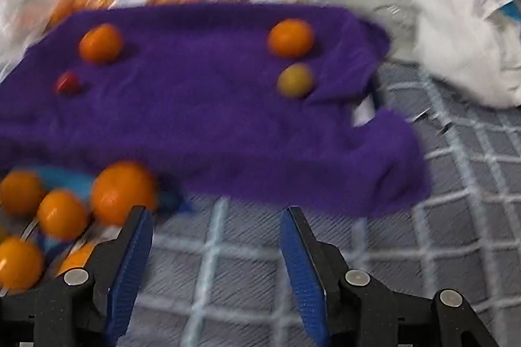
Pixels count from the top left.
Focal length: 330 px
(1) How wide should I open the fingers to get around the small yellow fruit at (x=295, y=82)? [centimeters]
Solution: I'd put it at 3.0 cm.
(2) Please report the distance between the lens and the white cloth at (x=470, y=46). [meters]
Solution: It's roughly 0.210 m from the lens.
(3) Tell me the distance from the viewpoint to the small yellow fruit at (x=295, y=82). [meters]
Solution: Around 0.245 m.
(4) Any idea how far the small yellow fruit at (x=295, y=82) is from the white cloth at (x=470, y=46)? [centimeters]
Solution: About 16.3 cm.
